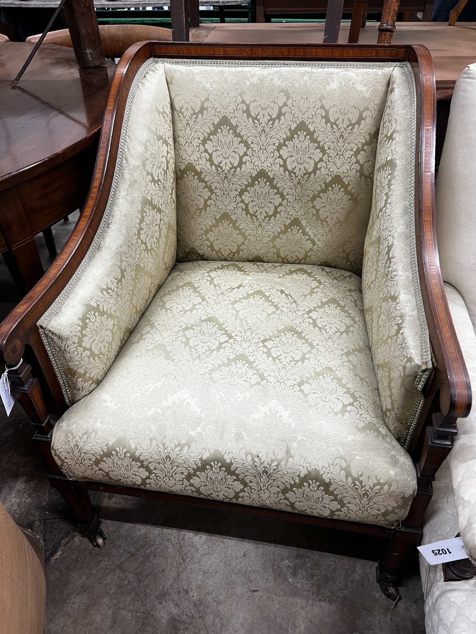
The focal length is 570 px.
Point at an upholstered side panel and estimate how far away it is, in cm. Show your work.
Pixel: (397, 266)
Edge pixels: (393, 73), (403, 444)
Size in the image = √((403 - 393)² + (444 - 73)²) = 371 px
True size ≈ 60.8 cm
Distance from the camera = focal length · true size / size in the image = 570 · 60.8 / 371 = 93.4 cm
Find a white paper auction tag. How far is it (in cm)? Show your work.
Pixel: (443, 551)
Edge pixels: (421, 553), (464, 548)
Size in the image = √((464 - 421)² + (553 - 548)²) = 43 px
True size ≈ 6.1 cm
Distance from the camera = focal length · true size / size in the image = 570 · 6.1 / 43 = 80.9 cm
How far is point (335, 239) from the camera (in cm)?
115.0
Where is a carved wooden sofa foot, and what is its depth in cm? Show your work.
Pixel: (80, 508)
Edge pixels: (56, 473), (104, 544)
Size in the image = √((104 - 56)² + (544 - 473)²) = 86 px
True size ≈ 15.8 cm
Distance from the camera = focal length · true size / size in the image = 570 · 15.8 / 86 = 104.7 cm
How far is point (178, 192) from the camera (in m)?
1.167
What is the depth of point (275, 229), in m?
1.161
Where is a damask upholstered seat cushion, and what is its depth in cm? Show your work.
Pixel: (247, 399)
Edge pixels: (75, 404), (379, 409)
Size in the image = √((379 - 75)² + (409 - 404)²) = 304 px
True size ≈ 49.1 cm
Distance from the camera = focal length · true size / size in the image = 570 · 49.1 / 304 = 92.1 cm
